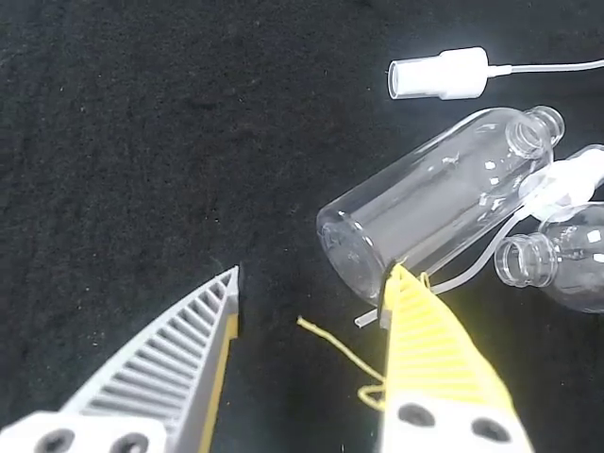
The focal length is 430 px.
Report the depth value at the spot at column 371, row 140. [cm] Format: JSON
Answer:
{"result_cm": 20.0}
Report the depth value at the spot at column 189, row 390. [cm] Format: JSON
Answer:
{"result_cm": 8.2}
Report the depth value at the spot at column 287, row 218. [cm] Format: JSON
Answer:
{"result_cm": 18.1}
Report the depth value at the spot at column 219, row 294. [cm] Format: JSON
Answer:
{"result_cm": 11.7}
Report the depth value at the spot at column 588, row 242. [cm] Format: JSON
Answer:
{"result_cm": 15.0}
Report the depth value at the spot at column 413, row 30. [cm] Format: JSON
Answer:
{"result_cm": 23.3}
